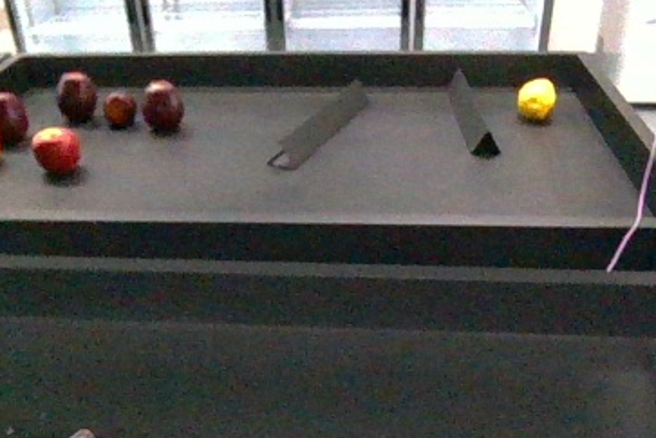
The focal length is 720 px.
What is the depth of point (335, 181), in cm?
110.5
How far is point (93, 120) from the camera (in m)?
1.352
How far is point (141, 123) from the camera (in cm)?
132.5
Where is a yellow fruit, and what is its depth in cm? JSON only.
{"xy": [539, 93], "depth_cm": 129.2}
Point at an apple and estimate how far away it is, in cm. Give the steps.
Location: (56, 143)
Endpoints: (33, 151), (80, 151)
Size in the image = 80 - 33 = 47 px
Real size ≈ 7.1 cm
Depth = focal length × real size / size in the image = 720 × 7.1 / 47 = 108.8 cm
